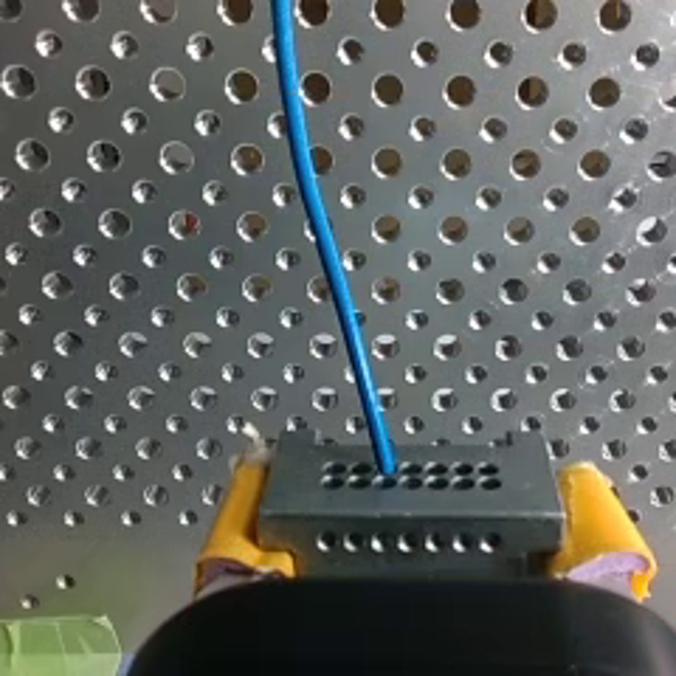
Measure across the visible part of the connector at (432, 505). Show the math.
True size ≈ 4.0 cm
Edges: (260, 505), (559, 505)
Size in pixels = 559 - 260 = 299 px
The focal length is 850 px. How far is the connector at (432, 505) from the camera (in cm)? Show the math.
Depth = focal length × true size / size in pixels = 850 × 4.0 / 299 = 11.4 cm
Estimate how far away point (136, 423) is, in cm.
28.5
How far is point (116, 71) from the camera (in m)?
0.231
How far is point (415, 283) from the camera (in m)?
0.263
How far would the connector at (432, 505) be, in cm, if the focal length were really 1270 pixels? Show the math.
Depth = focal length × true size / size in pixels = 1270 × 4.0 / 299 = 17.0 cm
